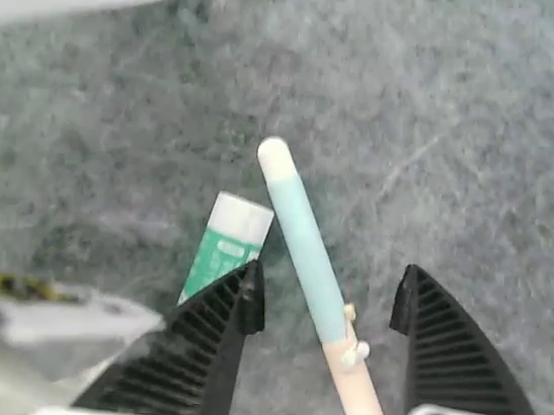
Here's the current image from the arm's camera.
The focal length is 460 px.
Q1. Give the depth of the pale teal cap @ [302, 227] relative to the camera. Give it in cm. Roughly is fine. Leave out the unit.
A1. 16

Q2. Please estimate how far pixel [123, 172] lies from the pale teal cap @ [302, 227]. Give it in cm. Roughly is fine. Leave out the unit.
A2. 7

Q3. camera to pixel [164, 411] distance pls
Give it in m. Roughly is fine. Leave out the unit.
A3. 0.08

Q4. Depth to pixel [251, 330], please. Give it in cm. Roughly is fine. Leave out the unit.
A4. 12

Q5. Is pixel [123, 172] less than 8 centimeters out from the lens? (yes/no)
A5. no

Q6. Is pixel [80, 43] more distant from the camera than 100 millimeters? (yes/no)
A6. yes

